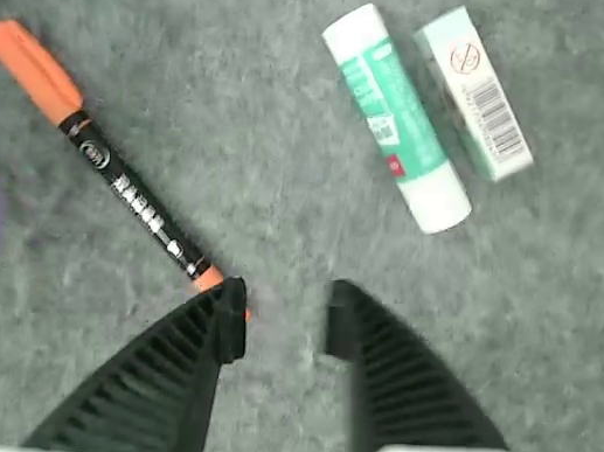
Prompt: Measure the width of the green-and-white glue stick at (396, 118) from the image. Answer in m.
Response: 0.019

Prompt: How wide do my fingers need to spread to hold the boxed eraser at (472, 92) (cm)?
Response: 1.6

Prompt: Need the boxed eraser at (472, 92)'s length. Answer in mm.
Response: 60

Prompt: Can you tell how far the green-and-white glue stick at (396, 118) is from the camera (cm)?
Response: 18.2

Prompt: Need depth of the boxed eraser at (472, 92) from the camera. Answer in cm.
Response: 18.1

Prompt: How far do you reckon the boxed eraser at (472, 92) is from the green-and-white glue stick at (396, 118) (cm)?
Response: 2.7

